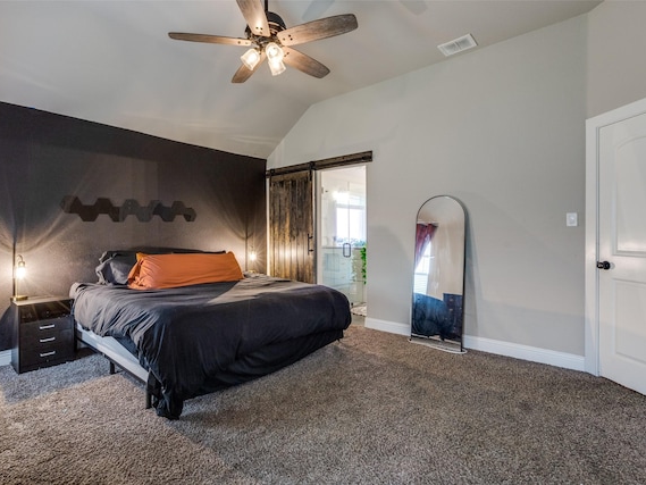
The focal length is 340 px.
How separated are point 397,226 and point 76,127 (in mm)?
3580

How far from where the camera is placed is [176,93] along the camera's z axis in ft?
12.0

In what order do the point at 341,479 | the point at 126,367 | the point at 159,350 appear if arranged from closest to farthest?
the point at 341,479 → the point at 159,350 → the point at 126,367

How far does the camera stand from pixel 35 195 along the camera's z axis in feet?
10.3

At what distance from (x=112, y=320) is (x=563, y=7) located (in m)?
4.21

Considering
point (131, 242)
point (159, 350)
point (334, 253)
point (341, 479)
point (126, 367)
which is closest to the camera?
point (341, 479)

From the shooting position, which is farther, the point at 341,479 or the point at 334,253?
the point at 334,253

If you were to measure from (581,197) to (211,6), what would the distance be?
332 cm

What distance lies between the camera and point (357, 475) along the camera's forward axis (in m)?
1.60

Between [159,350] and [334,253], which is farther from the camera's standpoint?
[334,253]

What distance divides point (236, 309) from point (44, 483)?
126 cm

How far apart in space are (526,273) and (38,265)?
4565 mm

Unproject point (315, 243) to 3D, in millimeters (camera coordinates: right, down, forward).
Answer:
(-117, 16, 4707)

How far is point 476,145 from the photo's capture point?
3429 mm

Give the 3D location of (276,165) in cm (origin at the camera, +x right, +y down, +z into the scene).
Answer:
(-72, -118, 524)

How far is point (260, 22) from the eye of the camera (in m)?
2.16

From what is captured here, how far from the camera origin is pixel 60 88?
3072 mm

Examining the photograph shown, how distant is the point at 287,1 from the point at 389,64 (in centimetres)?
141

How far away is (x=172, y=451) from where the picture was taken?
5.70ft

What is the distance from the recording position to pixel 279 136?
5046mm

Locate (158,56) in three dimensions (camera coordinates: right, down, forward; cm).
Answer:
(-156, -176, 317)

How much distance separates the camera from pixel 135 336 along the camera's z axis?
2090 mm

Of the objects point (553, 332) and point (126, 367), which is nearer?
point (126, 367)
